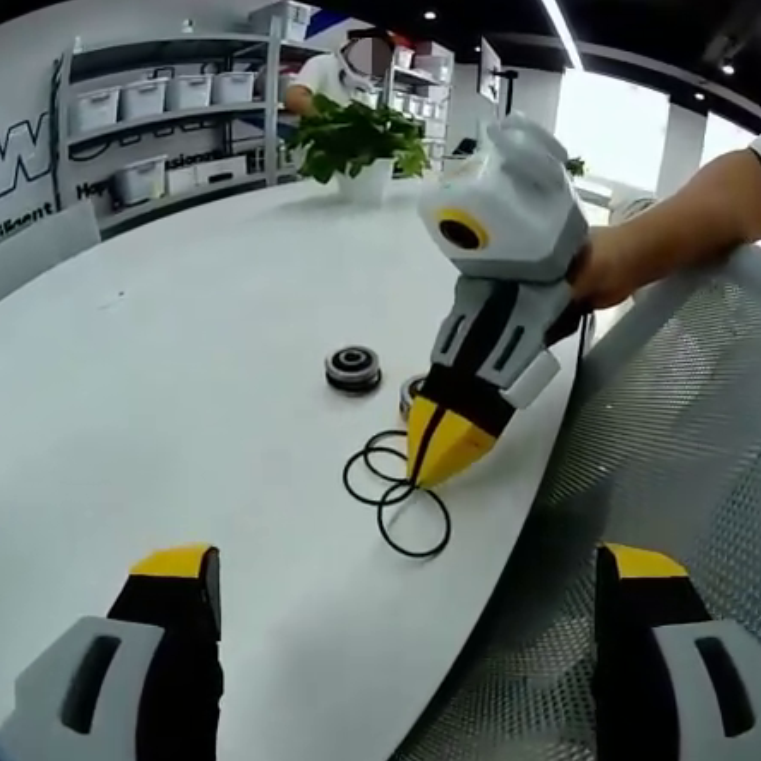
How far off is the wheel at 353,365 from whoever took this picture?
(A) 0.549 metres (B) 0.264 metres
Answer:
(B)
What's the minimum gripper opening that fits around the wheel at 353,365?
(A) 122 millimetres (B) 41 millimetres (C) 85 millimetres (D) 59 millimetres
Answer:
(B)
